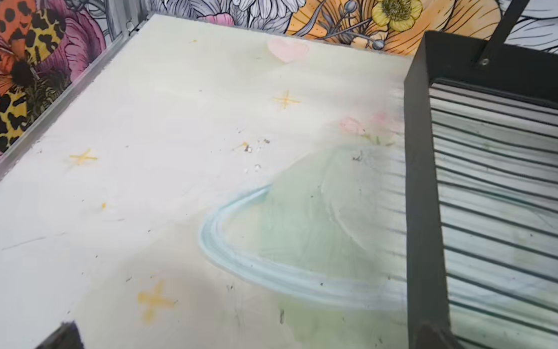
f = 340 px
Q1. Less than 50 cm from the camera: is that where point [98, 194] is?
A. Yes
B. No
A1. A. Yes

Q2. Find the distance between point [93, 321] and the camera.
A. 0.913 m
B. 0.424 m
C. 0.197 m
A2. C. 0.197 m

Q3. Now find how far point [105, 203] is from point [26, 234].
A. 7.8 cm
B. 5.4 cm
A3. B. 5.4 cm

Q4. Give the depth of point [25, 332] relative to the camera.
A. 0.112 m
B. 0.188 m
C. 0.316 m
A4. B. 0.188 m

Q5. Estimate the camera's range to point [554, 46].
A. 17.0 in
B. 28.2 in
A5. A. 17.0 in

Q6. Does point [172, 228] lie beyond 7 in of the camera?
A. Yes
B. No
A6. A. Yes

